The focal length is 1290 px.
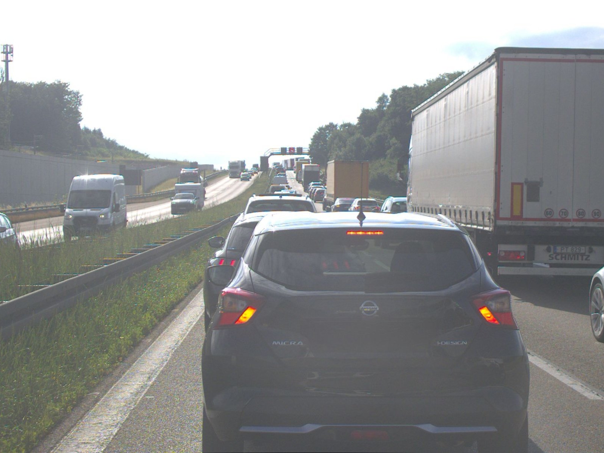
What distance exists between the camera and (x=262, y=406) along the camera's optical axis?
6.55 metres

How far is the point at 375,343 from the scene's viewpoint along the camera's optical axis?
6481 mm

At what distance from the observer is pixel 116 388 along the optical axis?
1065cm

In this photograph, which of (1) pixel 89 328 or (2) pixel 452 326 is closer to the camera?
(2) pixel 452 326

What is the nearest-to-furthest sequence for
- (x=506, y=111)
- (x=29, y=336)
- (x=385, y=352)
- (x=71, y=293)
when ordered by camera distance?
(x=385, y=352)
(x=29, y=336)
(x=71, y=293)
(x=506, y=111)

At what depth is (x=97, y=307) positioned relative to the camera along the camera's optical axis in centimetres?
1407

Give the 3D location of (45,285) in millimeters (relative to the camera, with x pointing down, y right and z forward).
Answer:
(558, -2435, 12255)

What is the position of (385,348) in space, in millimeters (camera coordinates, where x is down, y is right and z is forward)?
(602, 415, 6446)

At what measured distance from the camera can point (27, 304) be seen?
10.4 metres

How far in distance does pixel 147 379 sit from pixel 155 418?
202 cm

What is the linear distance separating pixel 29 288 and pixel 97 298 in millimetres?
2487

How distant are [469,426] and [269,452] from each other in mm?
1130

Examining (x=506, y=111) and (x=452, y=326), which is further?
(x=506, y=111)

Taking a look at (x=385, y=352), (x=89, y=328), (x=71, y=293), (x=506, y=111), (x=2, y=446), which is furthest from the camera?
(x=506, y=111)

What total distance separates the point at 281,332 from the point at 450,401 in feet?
3.00

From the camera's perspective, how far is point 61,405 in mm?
9307

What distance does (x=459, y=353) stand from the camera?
647cm

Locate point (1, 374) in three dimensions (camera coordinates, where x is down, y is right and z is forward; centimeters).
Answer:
(91, -186, 800)

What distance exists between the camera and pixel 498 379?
6522mm

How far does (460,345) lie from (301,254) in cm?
93

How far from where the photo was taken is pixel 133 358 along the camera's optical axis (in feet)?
41.6

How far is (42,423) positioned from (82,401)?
51.9 inches

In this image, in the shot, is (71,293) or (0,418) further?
(71,293)
